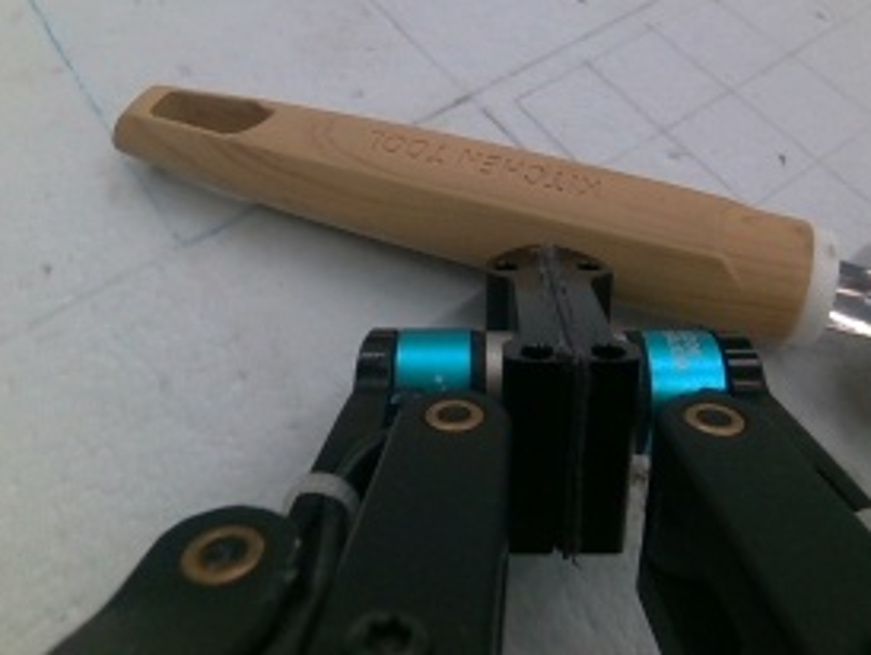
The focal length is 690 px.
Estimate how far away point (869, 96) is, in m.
0.145
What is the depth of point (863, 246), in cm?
12.5
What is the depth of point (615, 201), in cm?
9.7
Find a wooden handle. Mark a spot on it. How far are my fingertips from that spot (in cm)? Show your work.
Where the fingertips would meet: at (532, 319), depth: about 11.4 cm
Wooden handle: at (720, 265), depth: about 9.3 cm
Forward = object depth - fingertip depth = 9.3 - 11.4 = -2.1 cm
Right of the fingertips: about 2.3 cm
Down from the fingertips: about -0.9 cm
Total distance = sqrt(forward^2 + right^2 + down^2) = sqrt((-2.1)^2 + 2.3^2 + (-0.9)^2) = 3.2 cm
